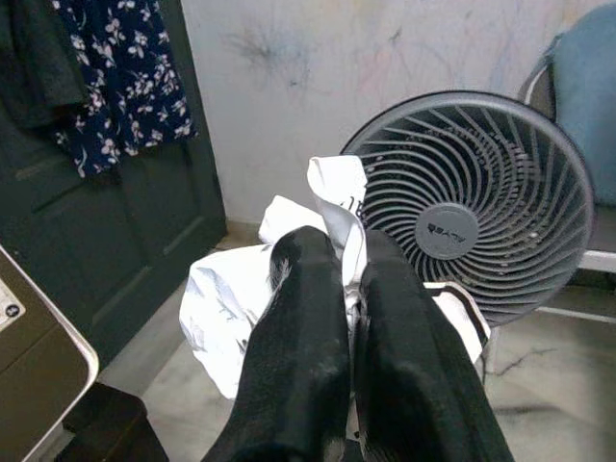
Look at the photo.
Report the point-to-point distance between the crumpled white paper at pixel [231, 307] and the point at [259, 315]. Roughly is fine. 10 mm.
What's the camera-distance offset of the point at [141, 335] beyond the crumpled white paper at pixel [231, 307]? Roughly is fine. 1091 mm.
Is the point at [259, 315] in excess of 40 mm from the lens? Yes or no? Yes.
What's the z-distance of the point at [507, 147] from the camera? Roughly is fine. 363 mm.
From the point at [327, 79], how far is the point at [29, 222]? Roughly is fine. 869 mm.
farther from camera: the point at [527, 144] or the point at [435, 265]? The point at [435, 265].
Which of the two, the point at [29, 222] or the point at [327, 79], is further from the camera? The point at [327, 79].
